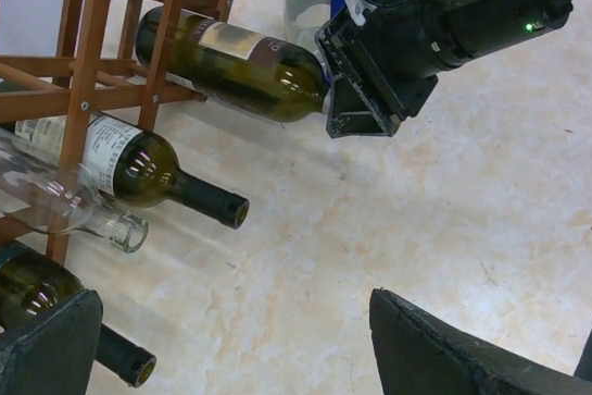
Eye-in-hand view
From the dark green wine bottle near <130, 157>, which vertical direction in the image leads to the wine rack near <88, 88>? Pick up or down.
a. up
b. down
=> a
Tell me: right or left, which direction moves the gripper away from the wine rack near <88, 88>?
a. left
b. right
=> b
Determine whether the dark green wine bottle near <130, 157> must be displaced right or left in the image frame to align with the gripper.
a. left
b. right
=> b
